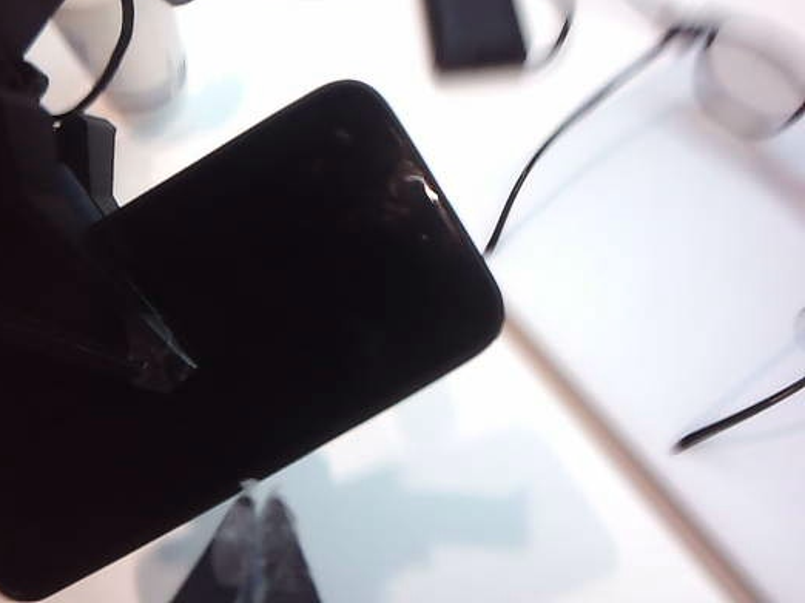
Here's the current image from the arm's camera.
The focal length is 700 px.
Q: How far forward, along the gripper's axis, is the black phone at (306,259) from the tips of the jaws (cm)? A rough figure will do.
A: approximately 7 cm
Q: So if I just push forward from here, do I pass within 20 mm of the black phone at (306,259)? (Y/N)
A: Y
